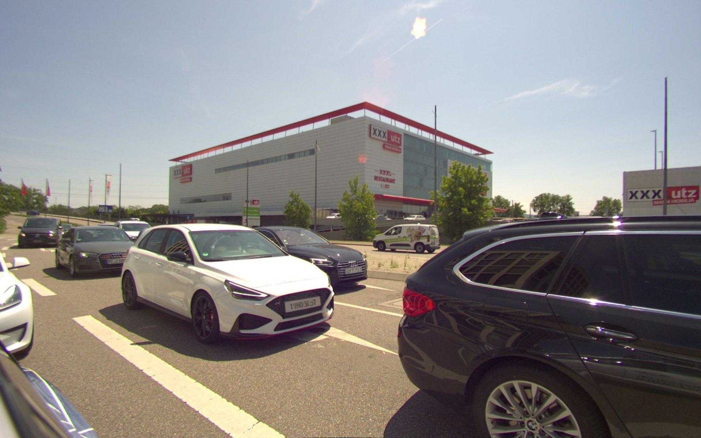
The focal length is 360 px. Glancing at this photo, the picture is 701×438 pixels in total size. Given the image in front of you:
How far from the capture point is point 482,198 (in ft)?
107

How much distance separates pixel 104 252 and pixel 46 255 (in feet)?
38.3

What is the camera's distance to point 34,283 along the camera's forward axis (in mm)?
9239

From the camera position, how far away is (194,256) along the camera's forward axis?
486cm

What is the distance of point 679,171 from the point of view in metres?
27.9

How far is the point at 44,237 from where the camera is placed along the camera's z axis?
2205 cm

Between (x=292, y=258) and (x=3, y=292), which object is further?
(x=292, y=258)

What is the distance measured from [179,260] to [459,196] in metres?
30.2

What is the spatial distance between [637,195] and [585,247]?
35644mm

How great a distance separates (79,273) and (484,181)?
30.7 meters

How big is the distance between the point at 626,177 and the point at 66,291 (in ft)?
122

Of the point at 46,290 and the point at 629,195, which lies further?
the point at 629,195

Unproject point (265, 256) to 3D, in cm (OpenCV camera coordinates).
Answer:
(-113, 53, 518)

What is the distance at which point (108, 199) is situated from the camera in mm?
73750

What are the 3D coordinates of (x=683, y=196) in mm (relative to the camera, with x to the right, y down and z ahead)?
(25715, -1561, 27652)

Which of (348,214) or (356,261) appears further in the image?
(348,214)

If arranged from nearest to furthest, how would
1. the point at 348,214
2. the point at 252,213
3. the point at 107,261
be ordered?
the point at 107,261, the point at 348,214, the point at 252,213

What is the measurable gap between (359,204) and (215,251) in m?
35.0

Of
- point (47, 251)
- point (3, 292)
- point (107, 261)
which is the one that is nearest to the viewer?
point (3, 292)

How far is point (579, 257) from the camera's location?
77.0 inches

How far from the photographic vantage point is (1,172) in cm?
5771

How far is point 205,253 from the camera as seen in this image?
4949 mm

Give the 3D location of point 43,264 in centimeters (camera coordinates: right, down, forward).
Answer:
(-1143, 172, 1382)
